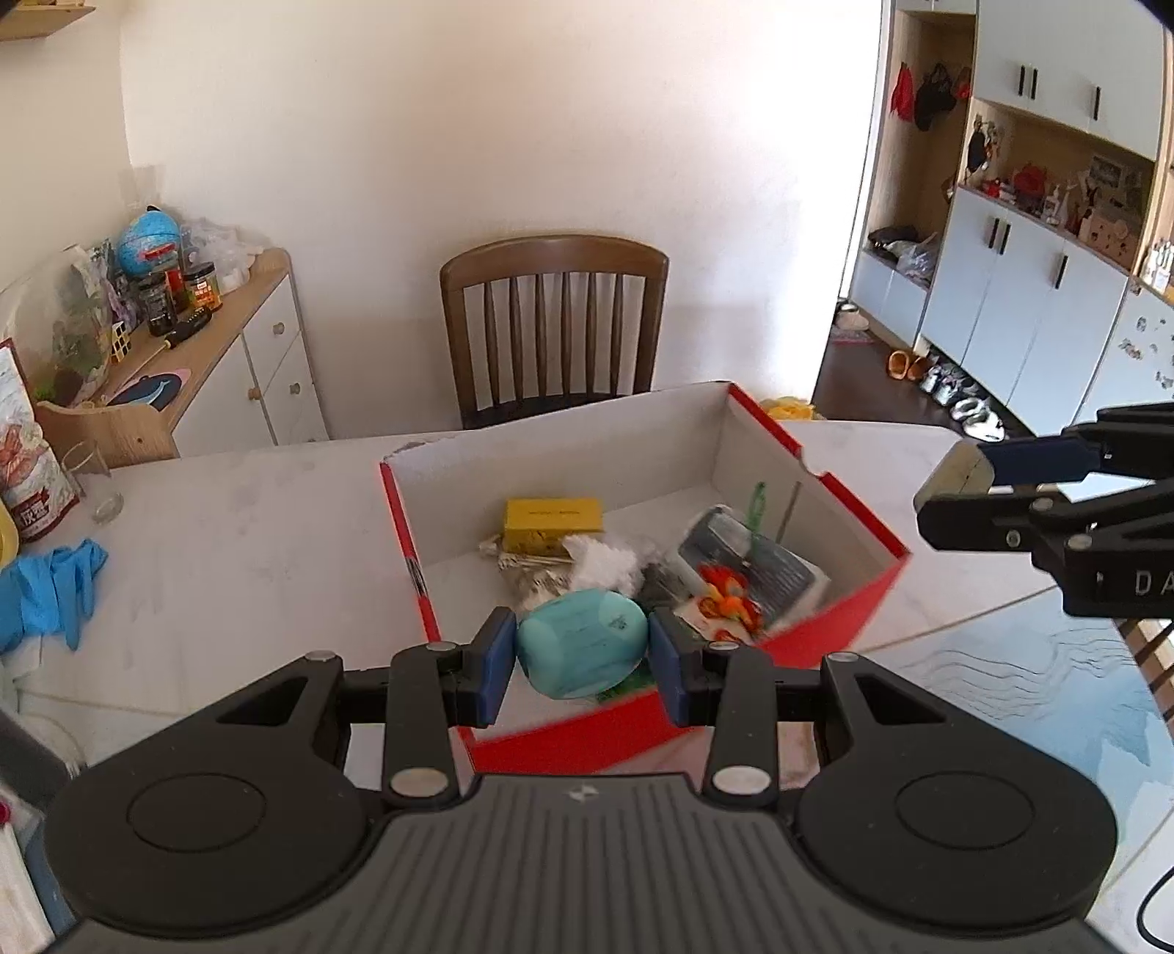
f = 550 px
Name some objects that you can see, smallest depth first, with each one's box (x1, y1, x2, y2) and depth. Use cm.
yellow small box: [503, 498, 603, 556]; 38.7 cm
red and white box: [381, 382, 908, 774]; 45.2 cm
glass jar: [138, 272, 176, 337]; 68.0 cm
white wooden cabinet: [172, 337, 274, 457]; 68.8 cm
glass jar: [183, 263, 222, 312]; 73.6 cm
white wooden cabinet: [243, 278, 300, 391]; 87.4 cm
white wooden cabinet: [263, 335, 329, 445]; 97.3 cm
brown wooden chair: [440, 234, 668, 429]; 118.6 cm
white wooden cabinet: [962, 211, 1066, 404]; 153.9 cm
white wooden cabinet: [921, 189, 1009, 362]; 183.4 cm
white wooden cabinet: [879, 271, 927, 347]; 237.2 cm
white wooden cabinet: [850, 250, 894, 318]; 254.7 cm

